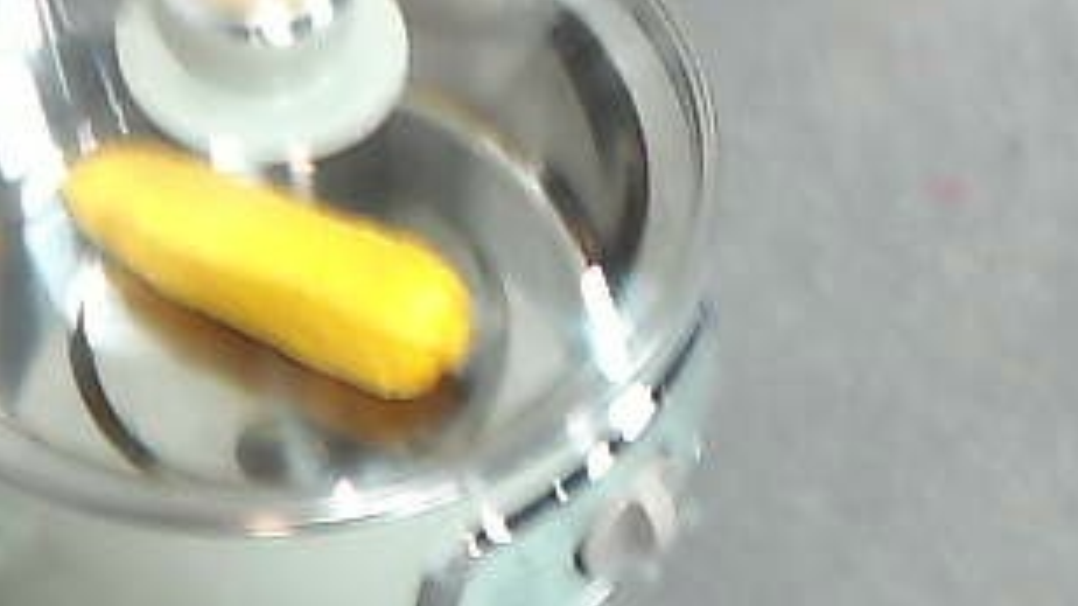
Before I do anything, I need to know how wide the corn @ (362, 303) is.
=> about 44 mm
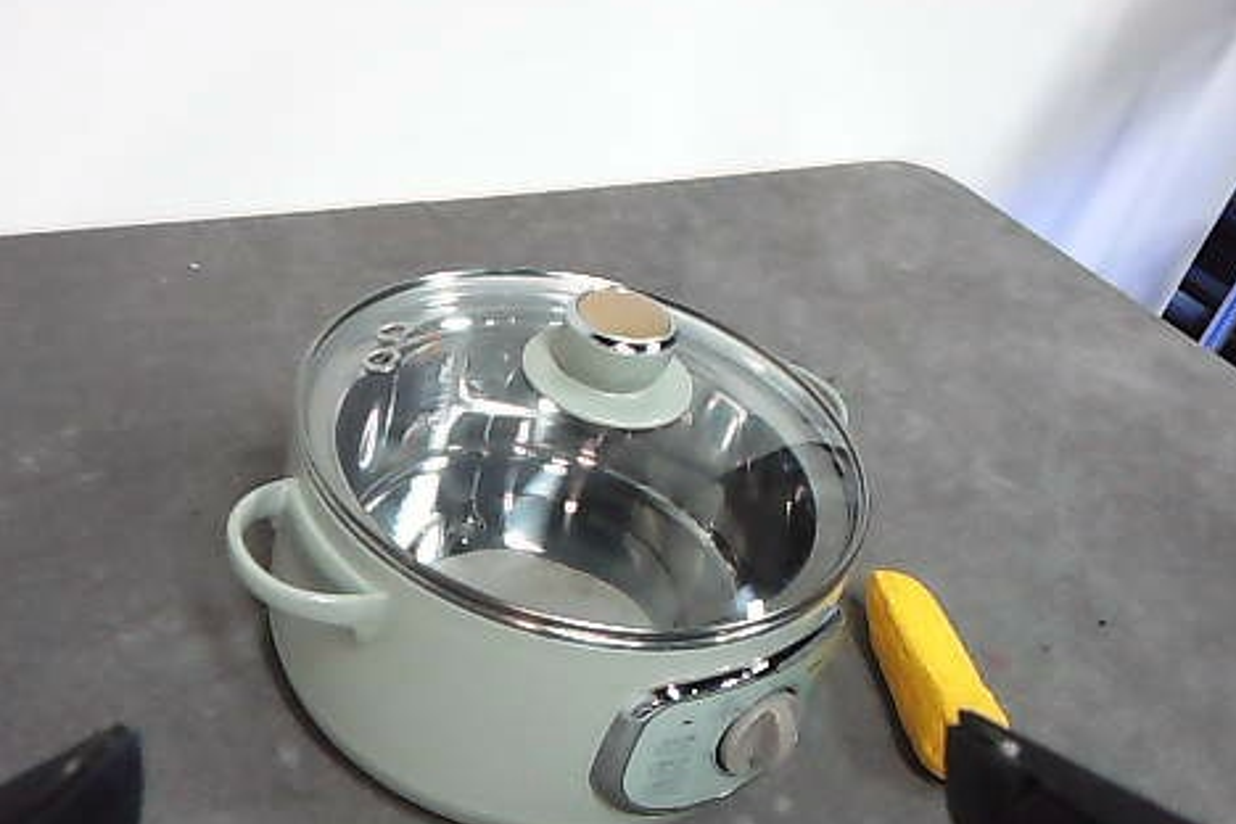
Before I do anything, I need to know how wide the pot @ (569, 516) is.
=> about 218 mm
